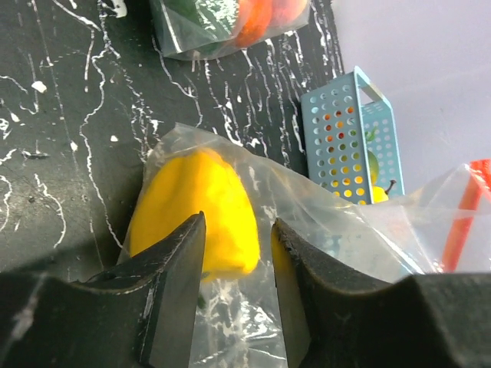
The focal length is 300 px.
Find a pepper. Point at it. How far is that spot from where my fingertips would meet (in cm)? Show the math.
Where the fingertips would meet: at (236, 224), depth ≈ 14.9 cm
Pepper: at (195, 183), depth ≈ 17.0 cm
Forward = object depth - fingertip depth = 17.0 - 14.9 = 2.1 cm
Right of the fingertips ≈ -2.3 cm
Down from the fingertips ≈ -2.0 cm
Distance = √(forward² + right² + down²) = √(2.1² + (-2.3)² + (-2.0)²) = 3.7 cm
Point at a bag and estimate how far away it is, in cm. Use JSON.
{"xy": [196, 30], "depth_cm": 20.4}
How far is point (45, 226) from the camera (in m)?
0.157
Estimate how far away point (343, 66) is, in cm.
62.4
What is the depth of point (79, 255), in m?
0.168
